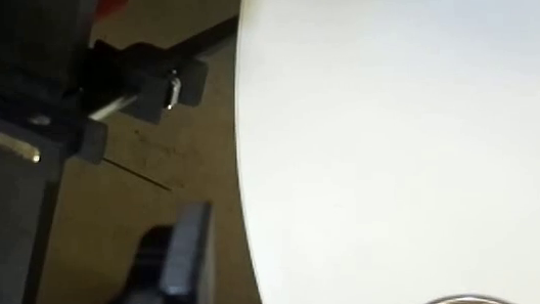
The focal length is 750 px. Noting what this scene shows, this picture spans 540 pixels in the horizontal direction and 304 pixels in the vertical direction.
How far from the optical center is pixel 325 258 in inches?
16.85

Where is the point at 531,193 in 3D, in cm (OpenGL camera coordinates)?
(13.3, -2.1, -38.0)

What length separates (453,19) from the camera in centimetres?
36.1

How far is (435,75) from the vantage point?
37.3 cm

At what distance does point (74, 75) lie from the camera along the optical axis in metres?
0.325

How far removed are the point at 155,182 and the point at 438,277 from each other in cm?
98.2

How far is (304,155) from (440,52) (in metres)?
0.092

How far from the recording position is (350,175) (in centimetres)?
40.6

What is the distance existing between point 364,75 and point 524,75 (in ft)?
0.255

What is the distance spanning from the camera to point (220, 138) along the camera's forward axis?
4.116 ft

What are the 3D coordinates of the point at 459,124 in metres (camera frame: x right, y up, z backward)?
(0.096, 0.014, -0.378)

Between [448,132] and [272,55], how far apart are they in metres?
0.100

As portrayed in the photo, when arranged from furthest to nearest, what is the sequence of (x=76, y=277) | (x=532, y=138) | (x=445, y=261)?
(x=76, y=277), (x=445, y=261), (x=532, y=138)

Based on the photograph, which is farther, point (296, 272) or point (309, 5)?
point (296, 272)

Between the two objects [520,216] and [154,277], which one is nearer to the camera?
[154,277]

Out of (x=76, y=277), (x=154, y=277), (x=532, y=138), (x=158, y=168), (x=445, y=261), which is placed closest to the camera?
(x=154, y=277)

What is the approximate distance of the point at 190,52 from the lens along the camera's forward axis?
15.27 inches

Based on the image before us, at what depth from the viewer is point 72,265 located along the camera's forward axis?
148.1 cm

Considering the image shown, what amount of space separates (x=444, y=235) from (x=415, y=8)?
123mm

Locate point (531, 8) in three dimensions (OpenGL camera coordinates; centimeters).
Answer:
(12.2, 6.7, -34.8)

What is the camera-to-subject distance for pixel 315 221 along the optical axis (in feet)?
1.384

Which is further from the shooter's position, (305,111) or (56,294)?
(56,294)

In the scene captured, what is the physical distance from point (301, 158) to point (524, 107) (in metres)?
0.119
